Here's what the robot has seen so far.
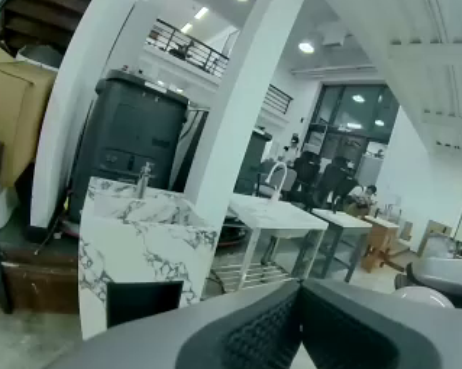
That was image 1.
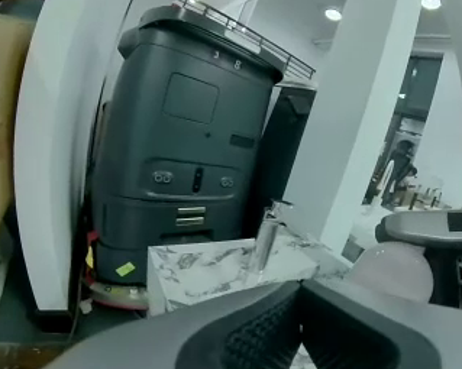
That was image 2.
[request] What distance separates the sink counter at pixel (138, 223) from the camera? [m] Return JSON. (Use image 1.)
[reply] {"answer_m": 0.72}
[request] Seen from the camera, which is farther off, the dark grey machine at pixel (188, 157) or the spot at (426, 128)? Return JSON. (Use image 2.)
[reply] {"answer": "spot at (426, 128)"}
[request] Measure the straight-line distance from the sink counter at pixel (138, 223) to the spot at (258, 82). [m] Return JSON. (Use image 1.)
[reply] {"answer_m": 1.01}
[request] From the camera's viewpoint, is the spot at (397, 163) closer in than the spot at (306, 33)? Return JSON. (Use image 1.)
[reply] {"answer": true}
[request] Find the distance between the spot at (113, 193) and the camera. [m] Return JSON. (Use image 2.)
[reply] {"answer_m": 0.69}
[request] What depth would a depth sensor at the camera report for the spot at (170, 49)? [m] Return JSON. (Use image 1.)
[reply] {"answer_m": 5.63}
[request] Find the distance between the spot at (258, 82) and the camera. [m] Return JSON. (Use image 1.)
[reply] {"answer_m": 1.24}
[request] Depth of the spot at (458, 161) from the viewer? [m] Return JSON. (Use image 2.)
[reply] {"answer_m": 3.23}
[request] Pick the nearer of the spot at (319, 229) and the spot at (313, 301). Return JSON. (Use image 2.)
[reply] {"answer": "spot at (313, 301)"}
